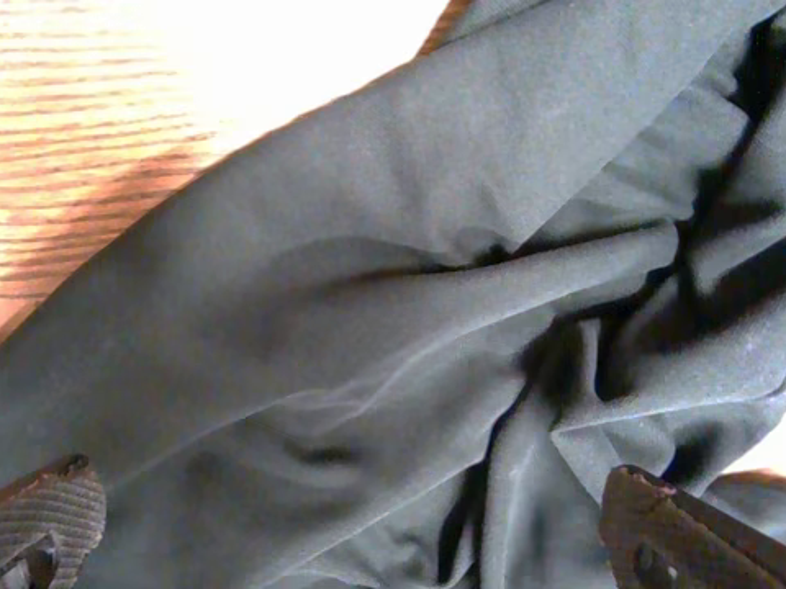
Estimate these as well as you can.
In the gripper's forward direction, the gap from the tips to the black garment at <508, 285> measures 94 mm.
The TCP must translate sideways to align with the black garment at <508, 285>, by 54 mm to the right.
